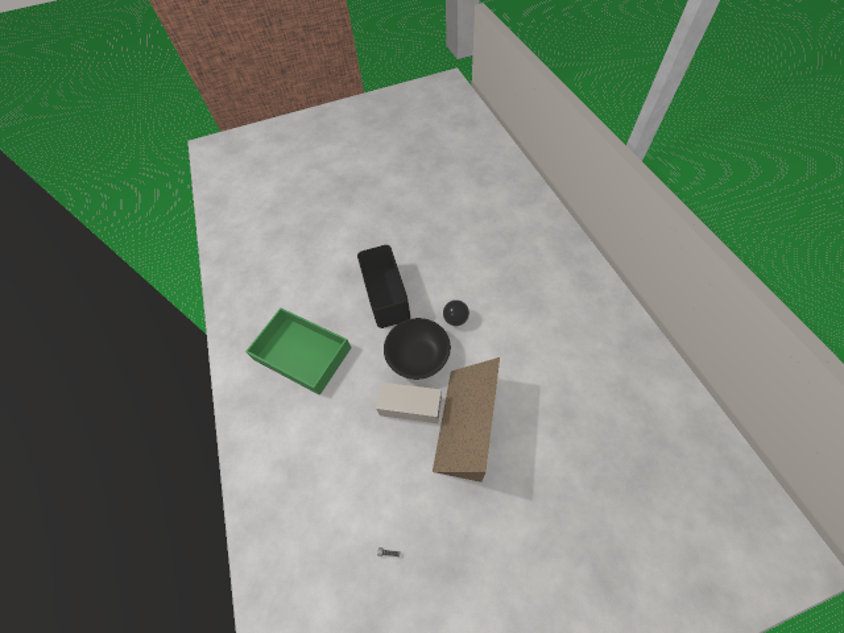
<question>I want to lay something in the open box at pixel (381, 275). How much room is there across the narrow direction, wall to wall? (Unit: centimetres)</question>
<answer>5.2 centimeters</answer>
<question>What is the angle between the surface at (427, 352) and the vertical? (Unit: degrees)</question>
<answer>89°</answer>
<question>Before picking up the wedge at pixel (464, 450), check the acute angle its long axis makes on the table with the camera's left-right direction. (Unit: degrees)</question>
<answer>78°</answer>
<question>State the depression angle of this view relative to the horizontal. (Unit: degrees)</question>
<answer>59°</answer>
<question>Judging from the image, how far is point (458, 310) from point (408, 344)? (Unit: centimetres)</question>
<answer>9.1 centimeters</answer>
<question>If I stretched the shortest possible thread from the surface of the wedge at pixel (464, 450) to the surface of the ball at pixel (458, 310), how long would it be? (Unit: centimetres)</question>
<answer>6.8 centimeters</answer>
